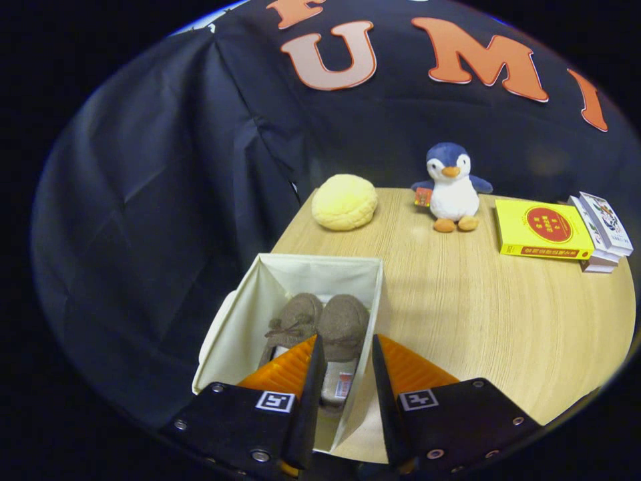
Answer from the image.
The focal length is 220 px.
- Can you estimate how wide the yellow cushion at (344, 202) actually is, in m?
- 0.155 m
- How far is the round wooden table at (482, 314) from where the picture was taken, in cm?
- 32.5 cm
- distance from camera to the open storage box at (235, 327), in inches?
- 9.9 in
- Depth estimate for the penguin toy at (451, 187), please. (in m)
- 0.425 m
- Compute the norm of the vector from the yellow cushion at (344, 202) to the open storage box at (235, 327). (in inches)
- 14.2 in
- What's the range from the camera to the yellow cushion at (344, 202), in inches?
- 18.8 in
